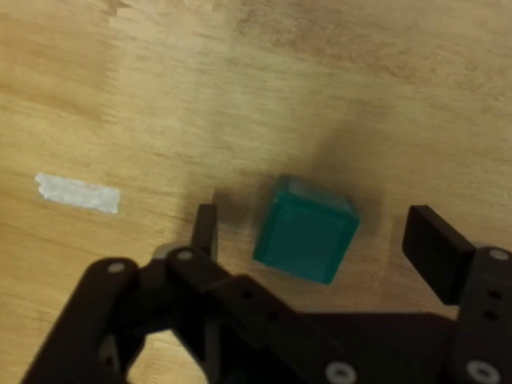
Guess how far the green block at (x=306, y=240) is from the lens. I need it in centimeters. It's about 15.5 centimetres away.
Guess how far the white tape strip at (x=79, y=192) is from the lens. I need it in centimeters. It's about 18.6 centimetres away.
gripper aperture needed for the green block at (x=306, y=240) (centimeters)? 3.5 centimetres
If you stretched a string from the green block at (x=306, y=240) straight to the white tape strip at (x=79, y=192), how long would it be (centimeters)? Just about 10.9 centimetres.
